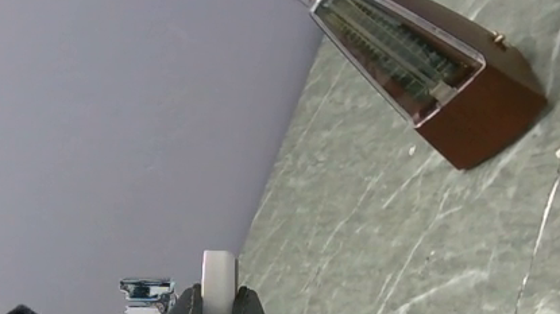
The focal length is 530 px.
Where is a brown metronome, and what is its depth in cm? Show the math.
Pixel: (466, 88)
Edges: (382, 94), (460, 16)
Size in pixels = √((460 − 382)² + (94 − 16)²) = 110 px
Physical size ≈ 9.5 cm
Distance from the camera = focal length × physical size ÷ size in pixels = 530 × 9.5 ÷ 110 = 45.8 cm
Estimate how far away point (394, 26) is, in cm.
41.7
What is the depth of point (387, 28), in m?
0.417
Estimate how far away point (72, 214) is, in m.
0.791
